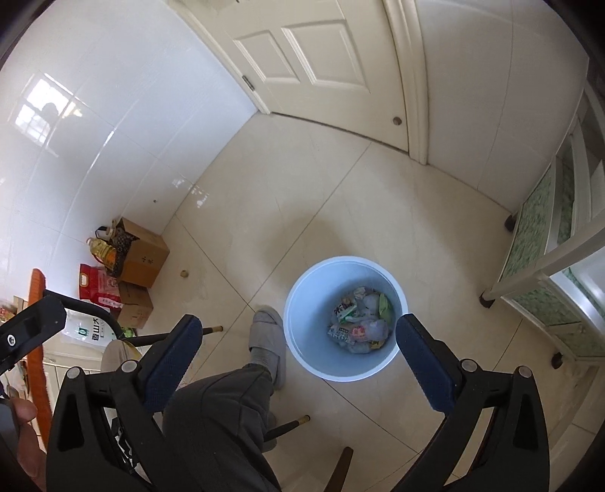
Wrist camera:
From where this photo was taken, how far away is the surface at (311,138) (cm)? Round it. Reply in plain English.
The surface at (311,138) sits 101 cm from the camera.
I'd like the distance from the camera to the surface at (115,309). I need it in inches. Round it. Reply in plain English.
Seen from the camera, the surface at (115,309) lies at a depth of 38 in.
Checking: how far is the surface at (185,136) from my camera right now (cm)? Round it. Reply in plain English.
The z-distance from the camera to the surface at (185,136) is 106 cm.
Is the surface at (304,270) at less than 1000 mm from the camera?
Yep
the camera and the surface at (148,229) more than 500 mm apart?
Yep
